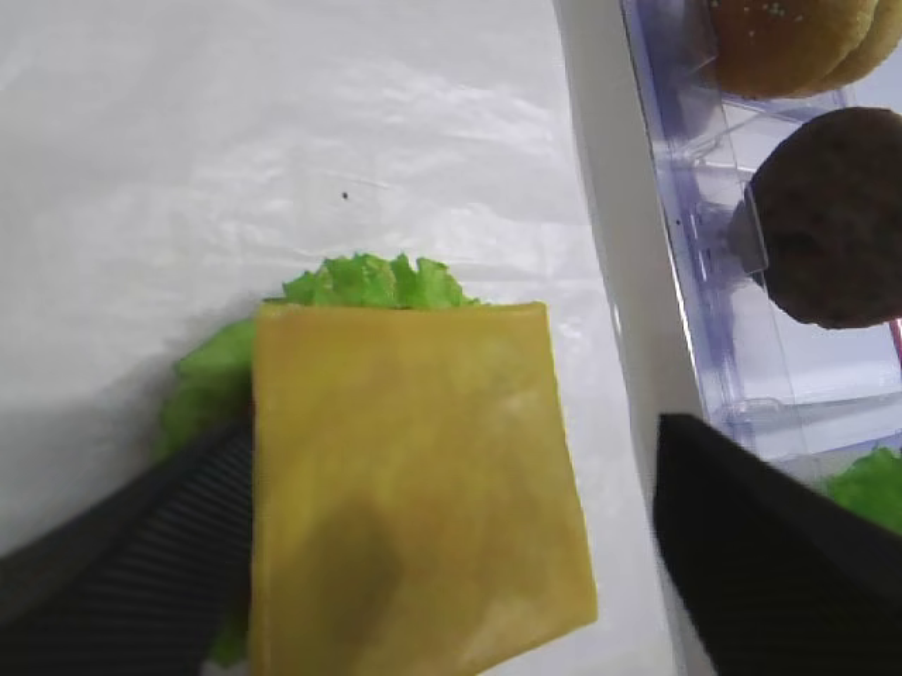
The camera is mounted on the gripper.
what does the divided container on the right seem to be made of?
clear plastic
Which way should you move, and how far in each direction, so you point directly at the orange-yellow cheese near (409, 478)? Reply in plain English.
Move 10 mm to the left and 21 mm down to align with the orange-yellow cheese near (409, 478).
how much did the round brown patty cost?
can't tell its price from the photo.
How far forward until the jaws are level with the orange-yellow cheese near (409, 478)? Reply in plain English.
Close to 26 mm.
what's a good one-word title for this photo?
burger
